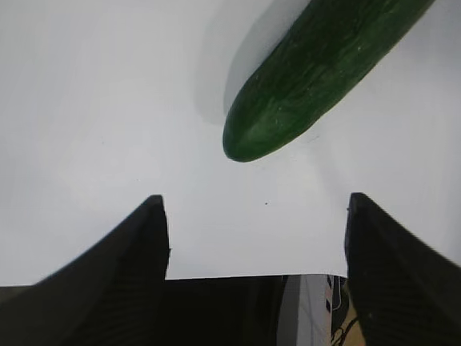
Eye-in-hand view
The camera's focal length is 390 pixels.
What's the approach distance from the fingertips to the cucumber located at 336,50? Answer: 54 millimetres
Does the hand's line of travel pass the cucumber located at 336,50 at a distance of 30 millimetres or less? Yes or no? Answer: No
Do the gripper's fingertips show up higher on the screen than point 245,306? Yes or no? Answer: Yes
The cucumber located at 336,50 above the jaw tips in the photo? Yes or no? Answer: Yes
